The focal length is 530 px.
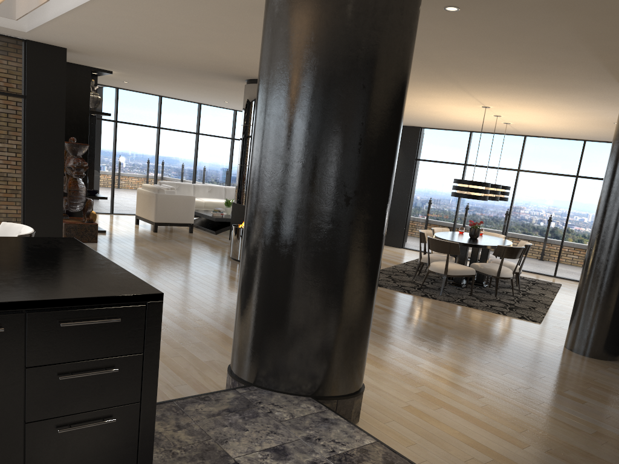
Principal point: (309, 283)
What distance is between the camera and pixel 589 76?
5.02 m

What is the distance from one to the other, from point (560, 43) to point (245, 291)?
307 centimetres

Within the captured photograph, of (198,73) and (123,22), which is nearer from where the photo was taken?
(123,22)

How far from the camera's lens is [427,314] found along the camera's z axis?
6573mm

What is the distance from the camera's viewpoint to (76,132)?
8808 millimetres

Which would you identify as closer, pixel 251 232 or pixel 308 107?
pixel 308 107

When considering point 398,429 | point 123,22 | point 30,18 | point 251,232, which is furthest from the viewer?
point 30,18

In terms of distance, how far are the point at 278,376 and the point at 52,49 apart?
6168 millimetres

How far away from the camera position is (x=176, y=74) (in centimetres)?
836

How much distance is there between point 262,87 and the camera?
308 centimetres

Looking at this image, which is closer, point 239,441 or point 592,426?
point 239,441

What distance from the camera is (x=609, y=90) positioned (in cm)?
553

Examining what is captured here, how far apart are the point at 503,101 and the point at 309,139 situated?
5051 mm

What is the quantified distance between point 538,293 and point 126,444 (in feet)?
26.4

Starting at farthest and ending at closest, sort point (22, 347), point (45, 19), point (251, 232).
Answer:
point (45, 19) → point (251, 232) → point (22, 347)

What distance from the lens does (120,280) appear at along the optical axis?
212cm

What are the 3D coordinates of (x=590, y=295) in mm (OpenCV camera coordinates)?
(2935, 125, 5565)

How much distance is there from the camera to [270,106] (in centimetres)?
304

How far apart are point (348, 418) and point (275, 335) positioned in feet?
2.41

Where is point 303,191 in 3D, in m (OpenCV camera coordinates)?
(-0.04, -0.52, 3.03)

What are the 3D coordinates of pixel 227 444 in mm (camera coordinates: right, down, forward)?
(-403, 793, 2624)

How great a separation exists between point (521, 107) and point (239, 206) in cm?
514

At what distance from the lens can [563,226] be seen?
10704 mm
